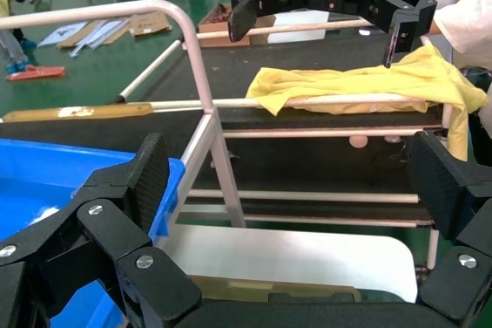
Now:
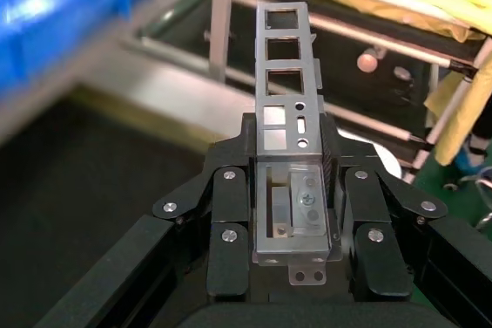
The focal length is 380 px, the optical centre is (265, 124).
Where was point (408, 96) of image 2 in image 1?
[405, 157]
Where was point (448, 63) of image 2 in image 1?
[421, 130]
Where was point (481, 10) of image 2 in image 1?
[430, 82]
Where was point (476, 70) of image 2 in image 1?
[447, 130]
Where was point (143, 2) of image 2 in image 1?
[172, 212]
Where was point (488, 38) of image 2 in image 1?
[445, 103]
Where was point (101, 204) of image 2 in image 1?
out of view
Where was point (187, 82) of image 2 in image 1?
[215, 235]
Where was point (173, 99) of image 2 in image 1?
[209, 256]
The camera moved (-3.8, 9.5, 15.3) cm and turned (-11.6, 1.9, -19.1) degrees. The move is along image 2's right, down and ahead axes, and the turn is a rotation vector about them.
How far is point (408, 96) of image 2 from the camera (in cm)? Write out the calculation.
Same point in image 1: (405, 157)
Lens distortion: small
Corrected for the turn = (405, 157) rotated by (11.6, -1.9, 19.1) degrees = (384, 123)
Disparity in y = 123 − 96 = 27 px
Pixels from centre = 123 − 124 = -1 px
Depth = (focal length × move down − pixels from centre × move ahead) / disparity = (380 × 9.5 − (-1) × 15.3) / 27 = (3610 − (-15.3)) / 27 = 3625.3 / 27 = 134.3 cm
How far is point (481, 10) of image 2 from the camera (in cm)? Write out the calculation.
Same point in image 1: (430, 82)
Lens distortion: small
Corrected for the turn = (430, 82) rotated by (11.6, -1.9, 19.1) degrees = (437, 60)
Disparity in y = 60 − 10 = 50 px
Pixels from centre = 60 − 124 = -64 px
Depth = (focal length × move down − pixels from centre × move ahead) / disparity = (380 × 9.5 − (-64) × 15.3) / 50 = (3610 − (-979.2)) / 50 = 4589.2 / 50 = 91.8 cm
